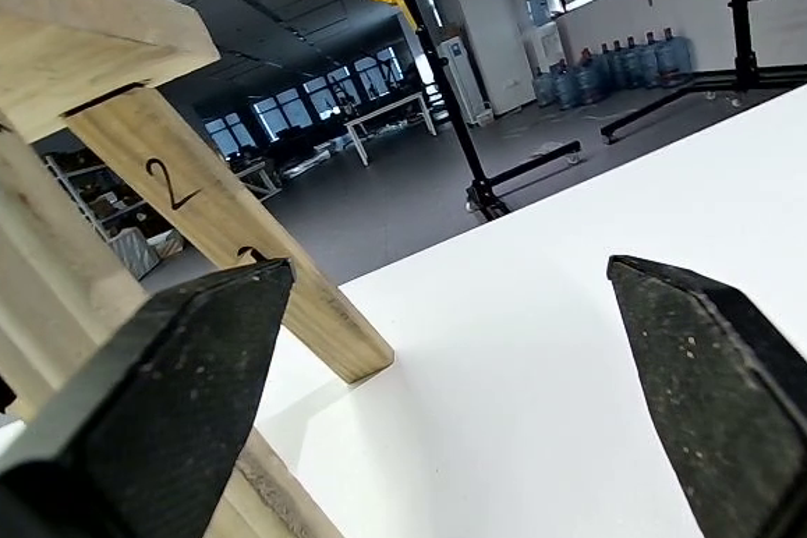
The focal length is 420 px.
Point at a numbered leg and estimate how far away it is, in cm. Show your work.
Location: (215, 226)
Opposite edges: (209, 260), (262, 206)
Apparent size = sqrt((262 - 209)**2 + (260 - 206)**2) = 76 px
True size ~ 4.2 cm
Distance from the camera = focal length * true size / apparent size = 420 * 4.2 / 76 = 23.2 cm
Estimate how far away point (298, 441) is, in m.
0.261
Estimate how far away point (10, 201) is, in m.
0.100
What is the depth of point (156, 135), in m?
0.198
